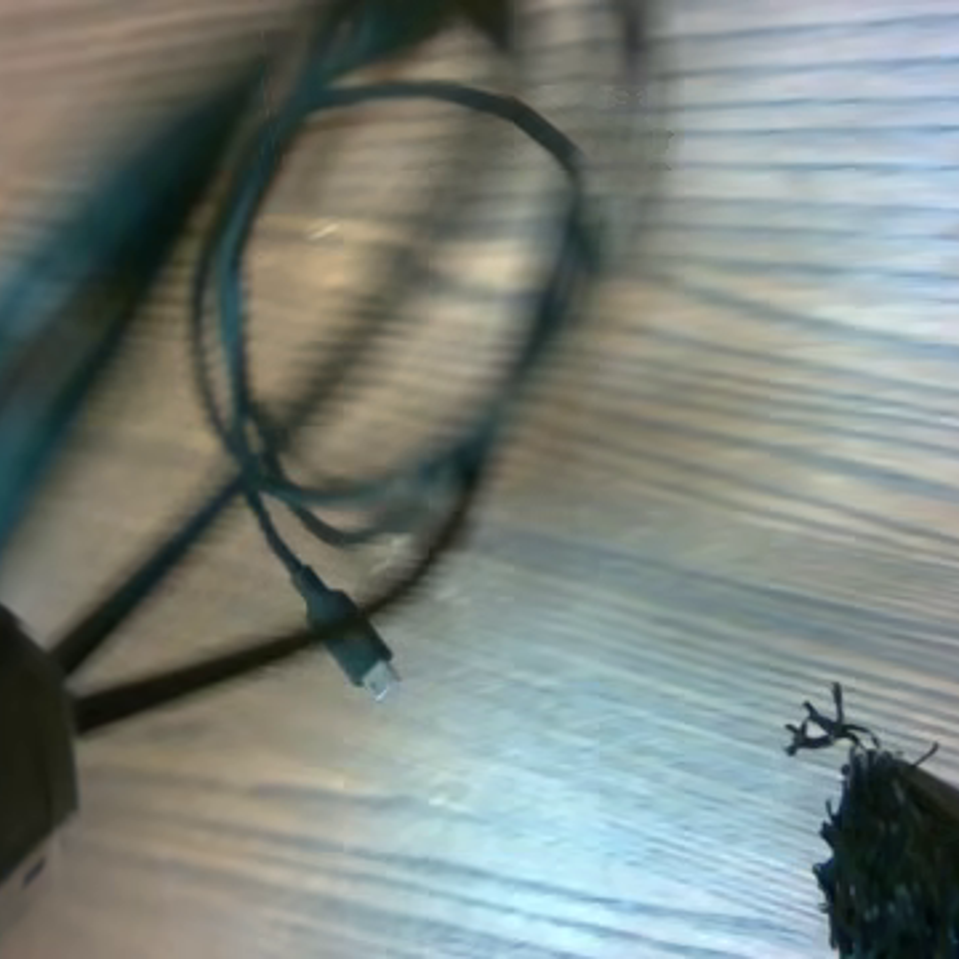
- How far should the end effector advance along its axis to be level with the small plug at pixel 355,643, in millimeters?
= 141
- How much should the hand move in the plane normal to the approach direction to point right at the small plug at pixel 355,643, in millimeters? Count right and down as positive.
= -20, 81
